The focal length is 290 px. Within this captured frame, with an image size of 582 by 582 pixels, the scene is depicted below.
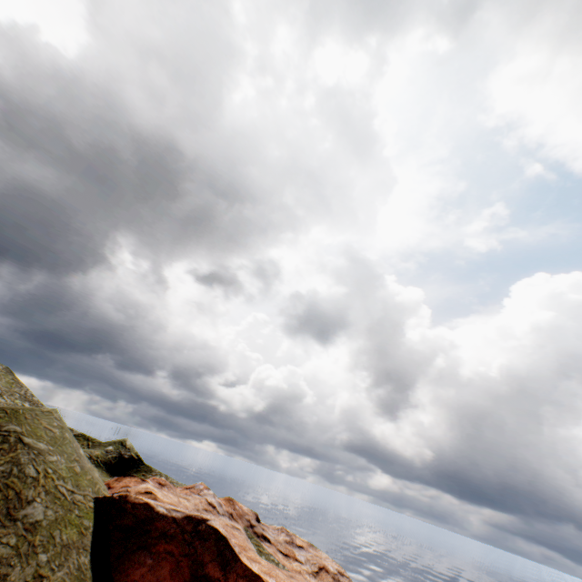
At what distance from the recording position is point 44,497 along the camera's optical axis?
2002 centimetres

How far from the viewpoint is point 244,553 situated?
1027 inches

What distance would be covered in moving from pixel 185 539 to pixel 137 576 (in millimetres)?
3514

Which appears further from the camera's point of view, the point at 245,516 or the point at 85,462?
the point at 245,516

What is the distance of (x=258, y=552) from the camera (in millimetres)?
34656

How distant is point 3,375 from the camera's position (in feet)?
167

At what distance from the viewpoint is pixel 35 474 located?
2067 cm

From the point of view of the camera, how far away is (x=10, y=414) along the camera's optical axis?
77.5 feet

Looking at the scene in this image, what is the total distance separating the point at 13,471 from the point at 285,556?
3395cm

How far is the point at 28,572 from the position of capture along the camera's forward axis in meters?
16.5

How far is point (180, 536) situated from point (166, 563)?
5.78ft

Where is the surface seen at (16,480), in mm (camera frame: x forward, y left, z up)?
(19516, 18387, -12716)

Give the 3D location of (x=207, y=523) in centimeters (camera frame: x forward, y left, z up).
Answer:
(2416, 691, -1929)

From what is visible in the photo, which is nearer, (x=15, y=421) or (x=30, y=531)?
(x=30, y=531)

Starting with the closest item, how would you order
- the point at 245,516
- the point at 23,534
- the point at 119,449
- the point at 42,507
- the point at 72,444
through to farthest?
the point at 23,534, the point at 42,507, the point at 72,444, the point at 245,516, the point at 119,449

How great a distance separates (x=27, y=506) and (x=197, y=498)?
58.8 ft

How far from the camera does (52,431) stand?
25.4m

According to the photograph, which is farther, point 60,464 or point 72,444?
point 72,444

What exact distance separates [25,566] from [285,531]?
35521 millimetres

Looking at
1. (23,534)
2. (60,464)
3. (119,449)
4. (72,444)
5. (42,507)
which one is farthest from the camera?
(119,449)

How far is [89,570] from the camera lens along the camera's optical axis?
766 inches

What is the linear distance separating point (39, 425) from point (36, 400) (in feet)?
110

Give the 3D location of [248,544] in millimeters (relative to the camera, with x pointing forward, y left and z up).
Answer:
(32094, 4664, -27932)
